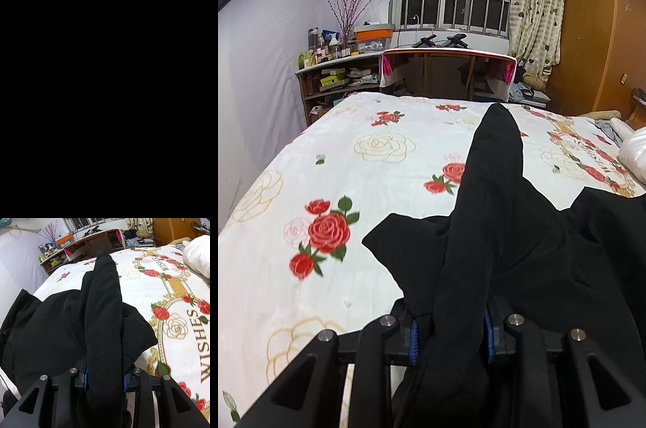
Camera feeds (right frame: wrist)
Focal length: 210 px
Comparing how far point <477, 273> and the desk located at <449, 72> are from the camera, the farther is the desk located at <449, 72>.
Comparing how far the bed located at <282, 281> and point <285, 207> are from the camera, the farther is point <285, 207>.
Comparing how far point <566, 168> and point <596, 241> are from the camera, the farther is point <566, 168>.
